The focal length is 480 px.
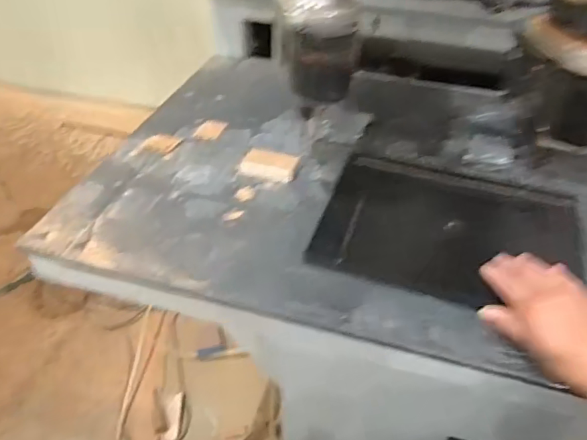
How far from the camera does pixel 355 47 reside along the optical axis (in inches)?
19.29

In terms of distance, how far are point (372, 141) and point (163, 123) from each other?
31.1 cm

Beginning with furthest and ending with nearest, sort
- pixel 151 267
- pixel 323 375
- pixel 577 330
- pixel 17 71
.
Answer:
pixel 17 71 > pixel 323 375 > pixel 151 267 > pixel 577 330

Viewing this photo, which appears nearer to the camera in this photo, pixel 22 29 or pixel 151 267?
pixel 151 267

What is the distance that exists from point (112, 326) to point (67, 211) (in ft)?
2.739

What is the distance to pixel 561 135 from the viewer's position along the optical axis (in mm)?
481

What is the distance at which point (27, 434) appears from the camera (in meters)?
1.133

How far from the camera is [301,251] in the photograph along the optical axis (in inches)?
20.79

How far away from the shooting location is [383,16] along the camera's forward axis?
0.786m

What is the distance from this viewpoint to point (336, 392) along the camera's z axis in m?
0.649

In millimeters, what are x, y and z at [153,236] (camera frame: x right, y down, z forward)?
(-161, 19, 554)

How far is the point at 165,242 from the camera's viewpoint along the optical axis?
54.5 centimetres

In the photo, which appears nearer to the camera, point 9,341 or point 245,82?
point 245,82

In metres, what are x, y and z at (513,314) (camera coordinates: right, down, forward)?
(0.204, 0.087, 0.446)

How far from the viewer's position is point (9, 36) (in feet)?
7.591

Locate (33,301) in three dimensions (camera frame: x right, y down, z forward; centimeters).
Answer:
(-71.6, 22.4, 132.5)

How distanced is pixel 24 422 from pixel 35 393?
84 millimetres

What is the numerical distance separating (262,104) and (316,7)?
1.014 ft

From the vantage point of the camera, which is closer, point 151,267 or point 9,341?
point 151,267

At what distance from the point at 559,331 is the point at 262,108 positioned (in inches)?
21.29

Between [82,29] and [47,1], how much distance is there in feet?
0.574

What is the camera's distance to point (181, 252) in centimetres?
53.0

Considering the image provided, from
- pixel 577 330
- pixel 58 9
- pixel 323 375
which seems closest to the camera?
pixel 577 330
